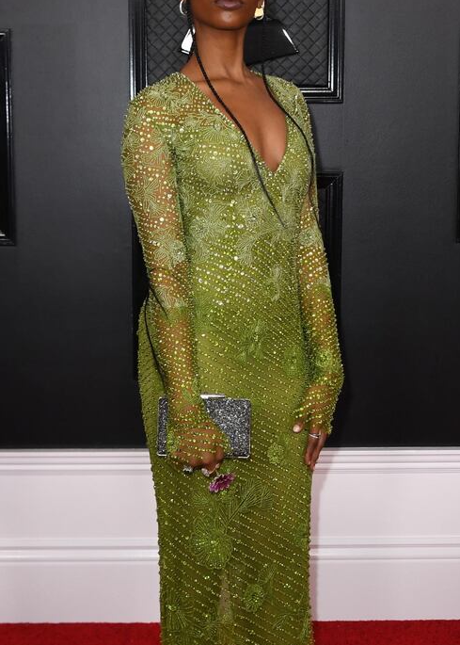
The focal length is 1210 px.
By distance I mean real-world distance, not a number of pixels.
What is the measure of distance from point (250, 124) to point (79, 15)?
1160 mm

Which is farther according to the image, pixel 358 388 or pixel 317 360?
pixel 358 388

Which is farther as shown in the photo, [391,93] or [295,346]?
[391,93]

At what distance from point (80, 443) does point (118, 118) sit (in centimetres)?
101

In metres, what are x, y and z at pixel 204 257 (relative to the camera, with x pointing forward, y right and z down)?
(2.62, -0.05, -0.14)

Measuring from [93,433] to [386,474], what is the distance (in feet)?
3.08

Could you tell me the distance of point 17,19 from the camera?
11.8 feet

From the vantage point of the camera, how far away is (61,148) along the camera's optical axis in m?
3.65

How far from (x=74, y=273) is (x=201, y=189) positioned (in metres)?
1.21

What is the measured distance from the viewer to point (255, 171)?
2.60 meters

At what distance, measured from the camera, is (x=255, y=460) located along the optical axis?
2680 mm

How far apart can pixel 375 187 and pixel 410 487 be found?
96 cm

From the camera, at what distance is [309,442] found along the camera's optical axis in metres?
2.75

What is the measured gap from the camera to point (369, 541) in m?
3.85

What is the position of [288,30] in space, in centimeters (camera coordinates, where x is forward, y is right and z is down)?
(357, 17, -85)

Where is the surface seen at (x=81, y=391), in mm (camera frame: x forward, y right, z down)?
(3781, -465, 215)

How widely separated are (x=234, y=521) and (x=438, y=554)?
1395 mm

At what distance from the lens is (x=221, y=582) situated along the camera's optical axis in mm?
2689

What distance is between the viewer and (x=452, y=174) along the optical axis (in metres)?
3.69

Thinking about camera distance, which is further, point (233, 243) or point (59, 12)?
point (59, 12)

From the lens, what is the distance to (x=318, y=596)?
152 inches
